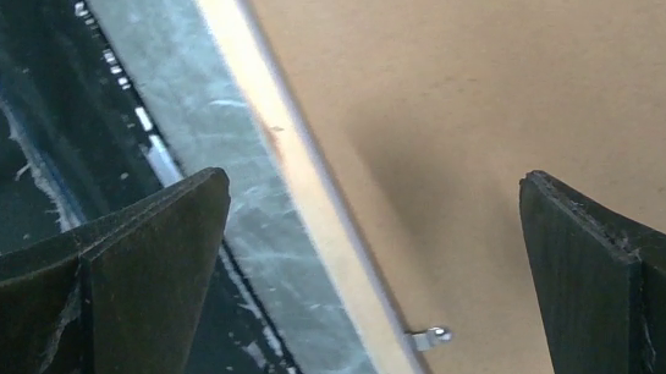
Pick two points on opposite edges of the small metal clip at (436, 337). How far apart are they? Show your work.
True span ≈ 1.7 cm
Edges: (411, 343), (451, 334)
Span in the image = √((451 - 411)² + (343 - 334)²) = 41 px
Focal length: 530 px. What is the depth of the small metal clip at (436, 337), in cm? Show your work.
Depth = focal length · true span / span in the image = 530 · 1.7 / 41 = 22.0 cm
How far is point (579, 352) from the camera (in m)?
0.10
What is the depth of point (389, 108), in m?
0.20
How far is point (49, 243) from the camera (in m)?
0.09
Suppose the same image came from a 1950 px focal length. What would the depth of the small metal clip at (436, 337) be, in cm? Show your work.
Depth = focal length · true span / span in the image = 1950 · 1.7 / 41 = 80.9 cm
